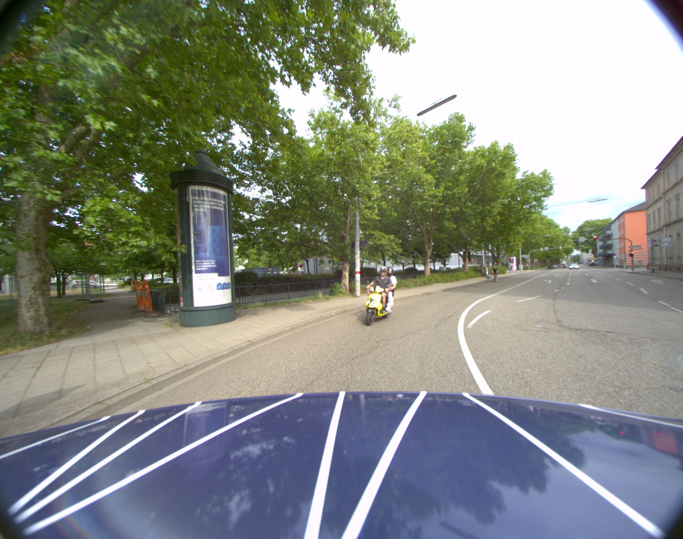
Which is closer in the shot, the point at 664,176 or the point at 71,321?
the point at 71,321

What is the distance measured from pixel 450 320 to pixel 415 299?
606 cm

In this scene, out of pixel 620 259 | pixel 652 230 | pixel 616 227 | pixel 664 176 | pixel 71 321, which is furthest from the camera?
pixel 616 227

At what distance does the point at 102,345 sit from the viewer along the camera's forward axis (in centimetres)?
570

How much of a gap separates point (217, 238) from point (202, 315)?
222cm

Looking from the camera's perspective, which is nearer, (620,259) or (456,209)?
(456,209)

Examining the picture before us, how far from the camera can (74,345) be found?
5.86 m

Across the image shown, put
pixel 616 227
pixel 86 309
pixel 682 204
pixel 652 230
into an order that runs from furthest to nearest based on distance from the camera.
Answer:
1. pixel 616 227
2. pixel 652 230
3. pixel 682 204
4. pixel 86 309

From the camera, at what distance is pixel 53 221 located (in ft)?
21.5

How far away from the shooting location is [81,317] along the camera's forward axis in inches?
424

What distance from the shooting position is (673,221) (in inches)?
1076

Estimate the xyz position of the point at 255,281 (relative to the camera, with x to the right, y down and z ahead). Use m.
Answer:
(-6.34, 0.69, 17.48)

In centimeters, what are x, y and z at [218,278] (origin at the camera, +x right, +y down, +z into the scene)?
(-377, 20, 724)

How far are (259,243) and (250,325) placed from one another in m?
10.9

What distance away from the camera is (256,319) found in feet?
27.6

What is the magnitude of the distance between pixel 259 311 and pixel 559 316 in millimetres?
10749

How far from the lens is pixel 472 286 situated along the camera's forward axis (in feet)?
72.0

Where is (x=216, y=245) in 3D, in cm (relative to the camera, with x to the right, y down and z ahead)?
(-366, -78, 693)

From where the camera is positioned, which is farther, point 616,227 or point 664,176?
point 616,227

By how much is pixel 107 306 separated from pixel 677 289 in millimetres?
33128

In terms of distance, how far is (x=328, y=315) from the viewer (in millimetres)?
8765

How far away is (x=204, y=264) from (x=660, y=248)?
180 ft

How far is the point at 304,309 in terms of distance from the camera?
10.0 metres
